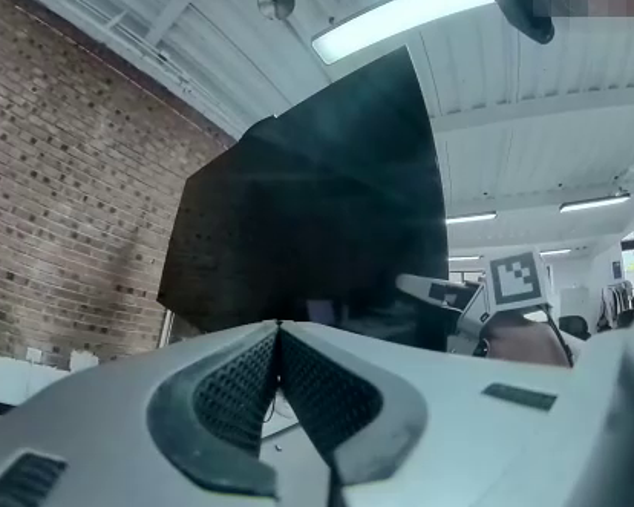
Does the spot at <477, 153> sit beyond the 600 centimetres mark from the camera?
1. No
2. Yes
1
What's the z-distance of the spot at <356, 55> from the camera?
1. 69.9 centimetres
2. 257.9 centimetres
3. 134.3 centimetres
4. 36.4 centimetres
3
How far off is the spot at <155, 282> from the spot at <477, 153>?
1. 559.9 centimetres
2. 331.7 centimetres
2
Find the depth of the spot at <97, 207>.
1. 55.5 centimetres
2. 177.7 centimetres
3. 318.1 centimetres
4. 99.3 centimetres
4
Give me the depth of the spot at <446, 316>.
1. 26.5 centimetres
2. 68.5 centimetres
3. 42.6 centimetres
1
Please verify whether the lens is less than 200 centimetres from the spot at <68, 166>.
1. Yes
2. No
1
